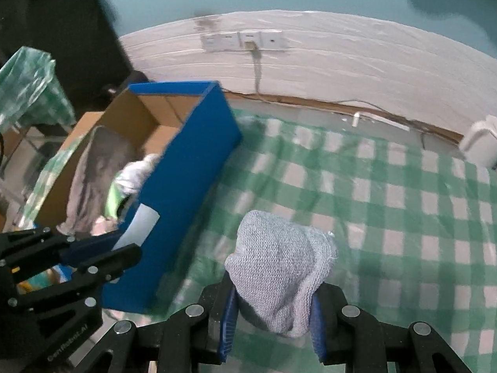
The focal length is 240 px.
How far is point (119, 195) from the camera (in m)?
0.331
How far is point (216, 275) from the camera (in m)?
0.277
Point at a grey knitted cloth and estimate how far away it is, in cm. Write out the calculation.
Location: (279, 263)
Endpoints: (229, 255), (316, 289)
Apparent span = √((316 − 229)² + (289 − 255)²) = 93 px
Real span ≈ 3.8 cm
Depth = focal length × real span / apparent span = 240 × 3.8 / 93 = 9.8 cm
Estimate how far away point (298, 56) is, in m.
0.741
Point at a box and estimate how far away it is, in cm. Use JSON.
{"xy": [185, 122], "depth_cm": 24.8}
